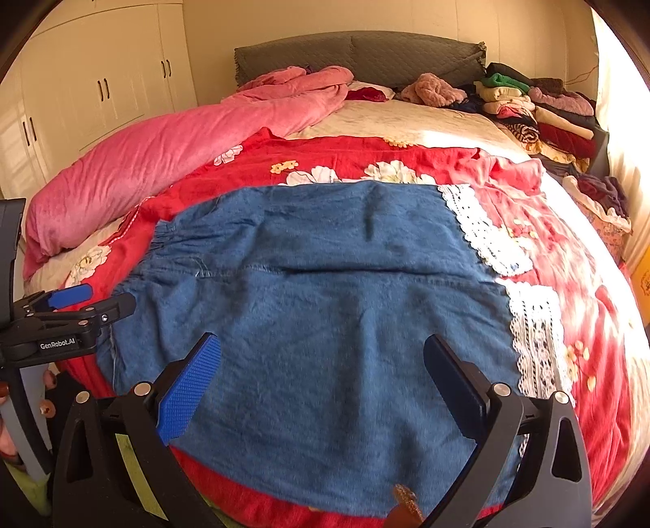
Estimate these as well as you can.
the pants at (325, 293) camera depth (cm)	23
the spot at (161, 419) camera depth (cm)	5
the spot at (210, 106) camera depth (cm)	57
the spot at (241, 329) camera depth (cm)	20
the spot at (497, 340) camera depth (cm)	17
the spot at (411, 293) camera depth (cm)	22
